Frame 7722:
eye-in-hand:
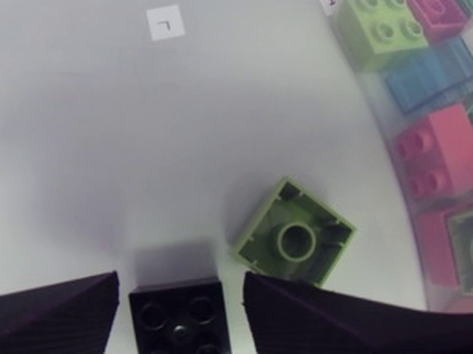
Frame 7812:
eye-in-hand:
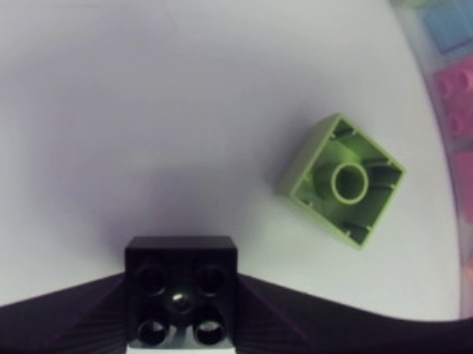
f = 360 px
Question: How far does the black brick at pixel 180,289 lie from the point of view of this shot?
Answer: 95 mm.

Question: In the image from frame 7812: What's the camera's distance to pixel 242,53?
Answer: Depth: 125 mm.

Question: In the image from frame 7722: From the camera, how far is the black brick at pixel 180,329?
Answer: The black brick at pixel 180,329 sits about 108 mm away.

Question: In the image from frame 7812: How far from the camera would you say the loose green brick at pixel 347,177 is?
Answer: About 118 mm.

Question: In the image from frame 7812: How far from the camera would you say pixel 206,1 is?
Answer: About 124 mm from the camera.

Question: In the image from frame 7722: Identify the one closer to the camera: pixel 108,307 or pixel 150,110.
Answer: Closer: pixel 108,307

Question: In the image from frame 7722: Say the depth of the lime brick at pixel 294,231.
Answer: About 120 mm.

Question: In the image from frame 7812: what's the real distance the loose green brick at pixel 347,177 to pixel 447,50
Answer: They're about 64 mm apart.

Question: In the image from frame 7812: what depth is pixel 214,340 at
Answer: I'd estimate 95 mm.

